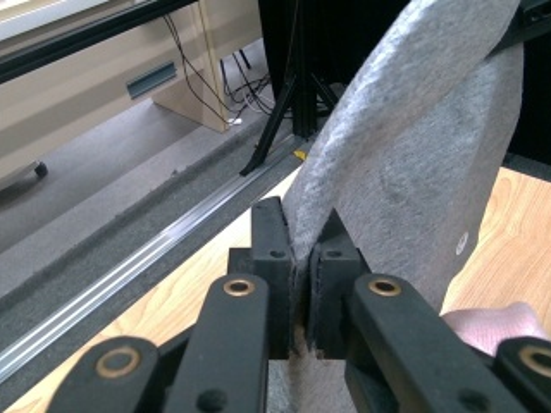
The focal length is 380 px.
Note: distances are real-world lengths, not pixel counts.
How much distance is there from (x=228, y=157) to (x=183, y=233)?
17.18 inches

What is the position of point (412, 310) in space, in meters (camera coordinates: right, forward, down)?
(0.024, 0.067, 0.018)

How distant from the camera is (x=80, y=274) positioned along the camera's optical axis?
120.0cm

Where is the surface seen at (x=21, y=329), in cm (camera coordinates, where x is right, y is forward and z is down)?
(-76.5, 107.1, 37.2)

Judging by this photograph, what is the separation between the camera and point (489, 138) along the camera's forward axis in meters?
0.182

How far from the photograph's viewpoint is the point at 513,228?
45.4 centimetres

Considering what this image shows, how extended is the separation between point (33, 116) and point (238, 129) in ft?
2.794

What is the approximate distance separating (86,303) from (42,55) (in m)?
0.723

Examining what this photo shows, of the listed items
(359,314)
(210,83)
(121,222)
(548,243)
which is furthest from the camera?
(210,83)

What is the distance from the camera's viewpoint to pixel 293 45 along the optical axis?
1354 millimetres

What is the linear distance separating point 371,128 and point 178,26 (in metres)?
1.455

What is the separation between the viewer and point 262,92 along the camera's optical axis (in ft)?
6.389

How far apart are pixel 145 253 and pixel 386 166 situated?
1.195 metres

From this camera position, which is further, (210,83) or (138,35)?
(210,83)

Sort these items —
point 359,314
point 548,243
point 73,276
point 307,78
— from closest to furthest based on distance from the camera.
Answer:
point 359,314
point 548,243
point 73,276
point 307,78

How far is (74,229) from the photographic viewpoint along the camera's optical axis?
4.422ft

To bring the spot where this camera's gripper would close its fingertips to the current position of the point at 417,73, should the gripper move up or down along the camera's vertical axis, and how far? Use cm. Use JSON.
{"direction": "up", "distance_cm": 3.8}

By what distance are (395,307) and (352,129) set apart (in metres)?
0.038

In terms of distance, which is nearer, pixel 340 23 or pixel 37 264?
pixel 37 264

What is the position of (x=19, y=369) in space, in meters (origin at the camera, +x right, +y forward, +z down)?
(-0.706, 0.981, 0.450)

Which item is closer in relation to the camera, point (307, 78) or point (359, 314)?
point (359, 314)

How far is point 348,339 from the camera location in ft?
0.262

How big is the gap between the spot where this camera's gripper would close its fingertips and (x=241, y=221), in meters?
0.389

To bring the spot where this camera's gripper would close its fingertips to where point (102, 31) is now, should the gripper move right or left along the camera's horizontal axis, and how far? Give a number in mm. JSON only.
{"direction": "left", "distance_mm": 396}

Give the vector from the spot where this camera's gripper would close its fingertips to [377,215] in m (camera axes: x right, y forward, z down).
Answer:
(0.043, 0.055, -0.003)

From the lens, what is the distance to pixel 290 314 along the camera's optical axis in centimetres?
8.6

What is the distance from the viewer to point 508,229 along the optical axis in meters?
0.453
